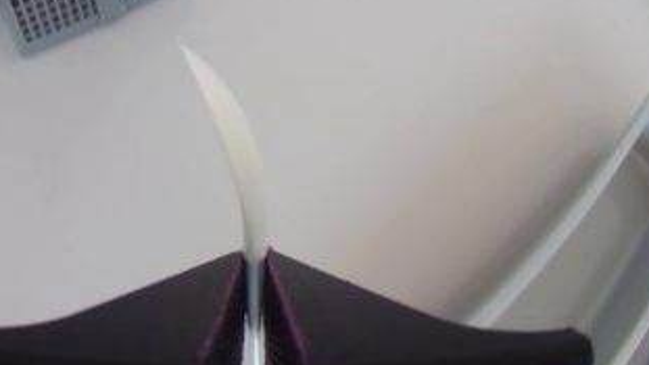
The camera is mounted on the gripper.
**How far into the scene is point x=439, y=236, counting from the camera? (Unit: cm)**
28.1

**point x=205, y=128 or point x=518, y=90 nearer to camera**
point x=205, y=128

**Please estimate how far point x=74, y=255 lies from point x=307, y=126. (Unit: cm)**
15.9

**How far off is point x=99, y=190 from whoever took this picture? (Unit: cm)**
24.7

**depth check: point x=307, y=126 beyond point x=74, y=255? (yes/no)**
yes

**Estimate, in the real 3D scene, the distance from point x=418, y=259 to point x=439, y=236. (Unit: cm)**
2.1

